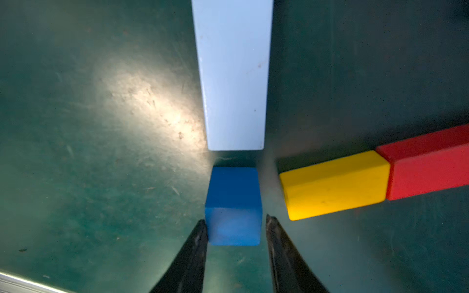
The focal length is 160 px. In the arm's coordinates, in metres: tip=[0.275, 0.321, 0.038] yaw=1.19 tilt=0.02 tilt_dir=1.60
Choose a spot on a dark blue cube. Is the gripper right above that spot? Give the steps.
Dark blue cube: at (233, 193)
Going straight down, the gripper lands at: (241, 238)
Gap right in the picture ~ -0.004 m
Gap up in the picture ~ 0.026 m
Picture right, in the arm's axes = (cos(yaw), sin(yaw)) = (cos(1.19), sin(1.19)) = (0.372, 0.928)
Picture up, in the arm's axes = (-sin(yaw), cos(yaw)) = (-0.928, 0.372)
Move = gap right * picture right + gap up * picture up = -0.004 * (0.372, 0.928) + 0.026 * (-0.928, 0.372) = (-0.026, 0.006) m
Target = tip + move = (0.275, 0.321) + (-0.026, 0.006) = (0.249, 0.327) m
Distance to move = sqrt((-0.026)**2 + 0.006**2) = 0.027 m
Lined up (within 0.02 m)? 0.027 >= 0.02, so no
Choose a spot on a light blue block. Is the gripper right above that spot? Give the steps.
Light blue block: at (233, 76)
Going straight down, the gripper lands at: (241, 238)
Gap right in the picture ~ -0.004 m
Gap up in the picture ~ 0.080 m
Picture right, in the arm's axes = (cos(yaw), sin(yaw)) = (cos(1.19), sin(1.19)) = (0.372, 0.928)
Picture up, in the arm's axes = (-sin(yaw), cos(yaw)) = (-0.928, 0.372)
Move = gap right * picture right + gap up * picture up = -0.004 * (0.372, 0.928) + 0.080 * (-0.928, 0.372) = (-0.076, 0.026) m
Target = tip + move = (0.275, 0.321) + (-0.076, 0.026) = (0.199, 0.347) m
Distance to move = sqrt((-0.076)**2 + 0.026**2) = 0.080 m
Lined up (within 0.02 m)? 0.080 >= 0.02, so no
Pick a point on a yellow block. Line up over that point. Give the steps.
Yellow block: at (335, 182)
Going straight down, the gripper lands at: (241, 238)
Gap right in the picture ~ 0.053 m
Gap up in the picture ~ 0.028 m
Picture right, in the arm's axes = (cos(yaw), sin(yaw)) = (cos(1.19), sin(1.19)) = (0.372, 0.928)
Picture up, in the arm's axes = (-sin(yaw), cos(yaw)) = (-0.928, 0.372)
Move = gap right * picture right + gap up * picture up = 0.053 * (0.372, 0.928) + 0.028 * (-0.928, 0.372) = (-0.006, 0.060) m
Target = tip + move = (0.275, 0.321) + (-0.006, 0.060) = (0.269, 0.381) m
Distance to move = sqrt((-0.006)**2 + 0.060**2) = 0.060 m
Lined up before the move (within 0.02 m)? 0.060 >= 0.02, so no
